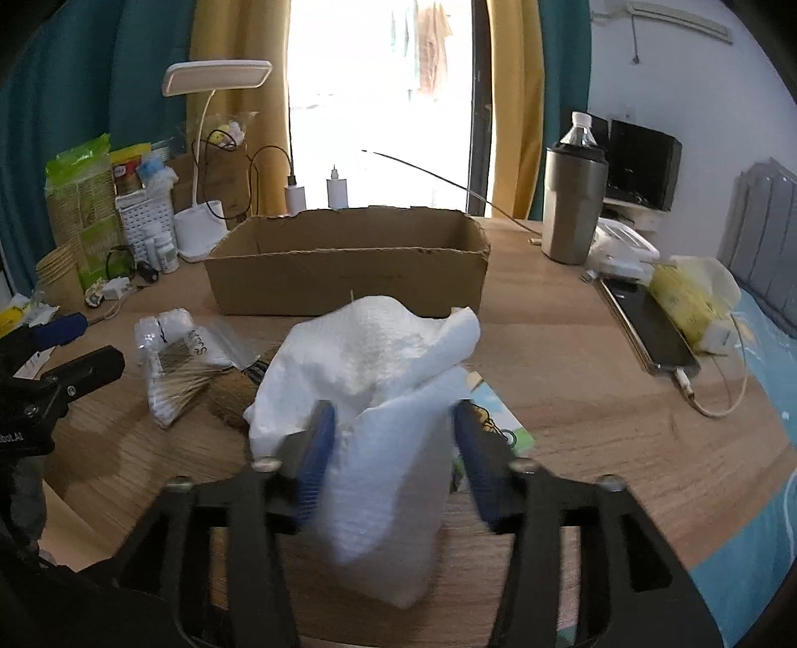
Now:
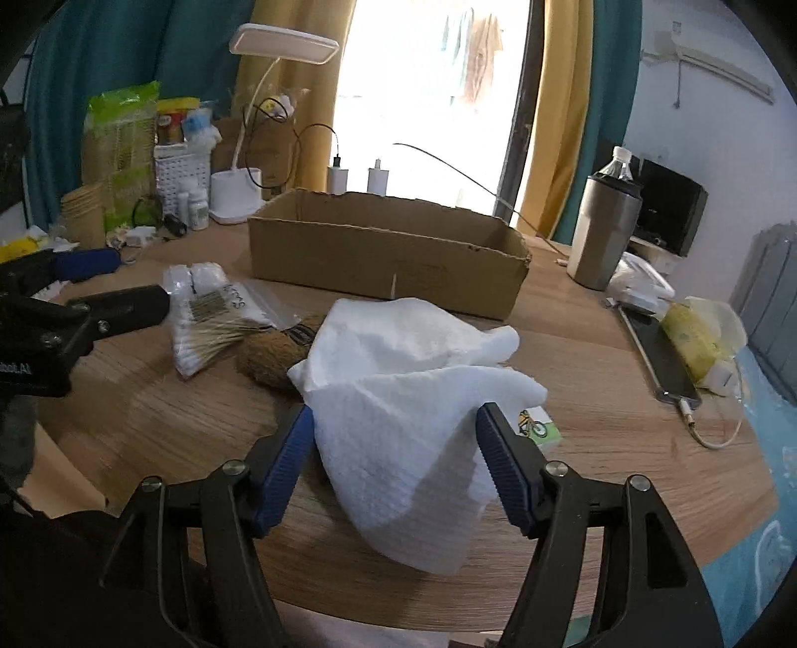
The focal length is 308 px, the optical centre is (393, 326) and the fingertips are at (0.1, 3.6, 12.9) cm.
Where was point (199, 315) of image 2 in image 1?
[167, 366]
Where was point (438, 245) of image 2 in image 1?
[387, 255]
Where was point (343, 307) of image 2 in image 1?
[296, 336]
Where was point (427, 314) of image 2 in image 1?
[377, 329]
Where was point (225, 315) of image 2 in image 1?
[190, 362]
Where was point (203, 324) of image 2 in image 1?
[172, 374]
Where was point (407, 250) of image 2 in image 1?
[358, 265]
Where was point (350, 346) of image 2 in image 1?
[295, 381]
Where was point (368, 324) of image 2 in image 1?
[316, 352]
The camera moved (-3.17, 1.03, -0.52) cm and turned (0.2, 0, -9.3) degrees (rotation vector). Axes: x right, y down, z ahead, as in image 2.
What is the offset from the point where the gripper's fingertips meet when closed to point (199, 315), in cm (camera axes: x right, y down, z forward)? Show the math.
In image 1: (167, 366)
Lens distortion: too large to triangulate
Depth ≈ 18.5 cm
Right of the camera ≈ -13.7 cm
Down from the camera ≈ -0.8 cm
Offset = (right, down, depth) − fingertips = (-13.7, -0.8, 18.5) − (0.1, 3.6, 12.9) = (-13.8, -4.4, 5.6) cm
Between the fingers? no
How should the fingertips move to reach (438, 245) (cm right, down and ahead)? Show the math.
In image 1: (387, 255)
Lens distortion: small
Without the rotation = (387, 255) rotated by (-0.2, 0, 9.3) degrees = (398, 256)
Parallax in x = 398 − 438 = -40 px
Pixels from centre = 398 − 393 = 5 px
Depth = (focal length × move right − pixels from centre × move ahead) / parallax = (308 × (-3.17) − 5 × (-0.52)) / (-40) = (-976.36 − (-2.6)) / (-40) = -973.76 / (-40) = 24.3 cm
Right of the camera ≈ 3.6 cm
Down from the camera ≈ -6.6 cm
Offset = (right, down, depth) − fingertips = (3.6, -6.6, 24.3) − (0.1, 3.6, 12.9) = (3.5, -10.2, 11.4) cm
Between the fingers? no
